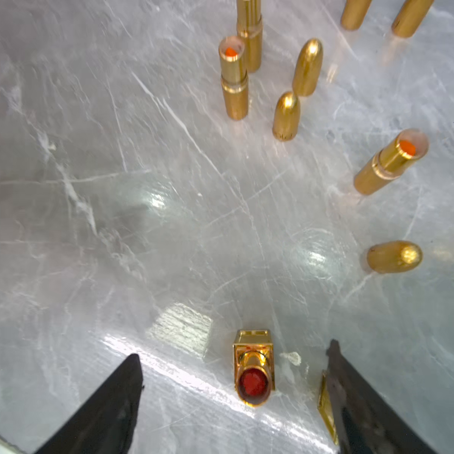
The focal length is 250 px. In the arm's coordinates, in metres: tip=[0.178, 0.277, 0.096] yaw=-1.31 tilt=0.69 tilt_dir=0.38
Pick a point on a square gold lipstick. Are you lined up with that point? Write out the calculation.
Square gold lipstick: at (254, 370)
Going straight down, the gripper lands at: (248, 328)
Offset right in the picture ≈ 0.006 m
Offset up in the picture ≈ -0.009 m
Picture right, in the arm's axes = (cos(yaw), sin(yaw)) = (cos(-1.31), sin(-1.31)) = (0.258, -0.966)
Picture up, in the arm's axes = (-sin(yaw), cos(yaw)) = (0.966, 0.258)
Move = offset right · picture right + offset up · picture up = 0.006 · (0.258, -0.966) + (-0.009) · (0.966, 0.258) = (-0.007, -0.008) m
New position = tip + move = (0.178, 0.277) + (-0.007, -0.008) = (0.171, 0.269) m
Length of the move = √((-0.007)² + (-0.008)²) = 0.011 m
Lined up (within 0.02 m)? 0.011 < 0.02, so yes
